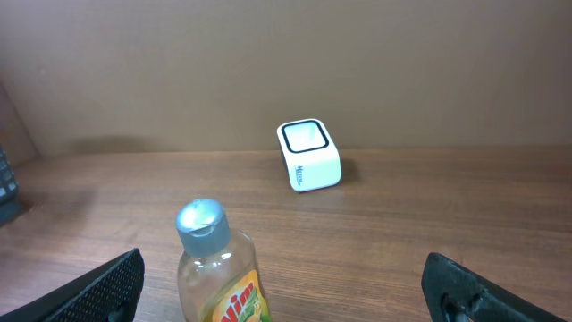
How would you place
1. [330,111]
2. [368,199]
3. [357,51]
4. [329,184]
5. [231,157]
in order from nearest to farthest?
[368,199]
[329,184]
[357,51]
[330,111]
[231,157]

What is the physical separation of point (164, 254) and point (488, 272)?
394mm

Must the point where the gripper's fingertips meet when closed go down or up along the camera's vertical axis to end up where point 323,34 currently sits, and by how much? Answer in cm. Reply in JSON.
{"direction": "up", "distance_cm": 27.0}

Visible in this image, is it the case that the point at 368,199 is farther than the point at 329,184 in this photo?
No

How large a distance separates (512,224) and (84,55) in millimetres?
912

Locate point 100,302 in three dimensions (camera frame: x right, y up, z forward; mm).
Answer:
(-47, -36, 73)

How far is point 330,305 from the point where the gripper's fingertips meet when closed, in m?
0.234

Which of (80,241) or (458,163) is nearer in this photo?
(80,241)

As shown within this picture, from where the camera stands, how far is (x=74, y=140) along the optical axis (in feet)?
2.800

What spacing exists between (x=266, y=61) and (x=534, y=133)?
20.46 inches

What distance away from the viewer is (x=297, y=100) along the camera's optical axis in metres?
0.614

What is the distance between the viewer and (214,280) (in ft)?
0.603

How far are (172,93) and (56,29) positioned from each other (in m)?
0.323

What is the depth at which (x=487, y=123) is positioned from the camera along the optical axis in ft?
1.754

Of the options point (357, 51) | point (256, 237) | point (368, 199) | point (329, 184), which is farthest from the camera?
point (357, 51)

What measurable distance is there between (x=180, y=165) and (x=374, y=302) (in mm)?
530

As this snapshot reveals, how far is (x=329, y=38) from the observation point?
54.0 cm

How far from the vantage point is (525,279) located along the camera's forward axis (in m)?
0.289

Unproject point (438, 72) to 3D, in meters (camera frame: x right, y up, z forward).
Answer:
(0.279, 0.158, 0.517)

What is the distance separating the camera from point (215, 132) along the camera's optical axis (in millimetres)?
706

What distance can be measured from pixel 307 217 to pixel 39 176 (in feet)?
2.420

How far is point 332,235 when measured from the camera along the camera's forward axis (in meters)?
0.389

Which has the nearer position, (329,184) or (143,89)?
(329,184)

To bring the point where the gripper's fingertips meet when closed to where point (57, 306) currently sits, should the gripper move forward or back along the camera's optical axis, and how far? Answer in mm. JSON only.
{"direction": "back", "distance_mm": 34}

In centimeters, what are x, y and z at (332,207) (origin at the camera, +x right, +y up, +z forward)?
(7.6, -7.2, 44.7)

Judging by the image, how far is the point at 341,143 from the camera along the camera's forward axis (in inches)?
24.88

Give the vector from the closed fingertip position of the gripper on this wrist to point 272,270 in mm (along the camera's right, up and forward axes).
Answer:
(-13, -97, 252)
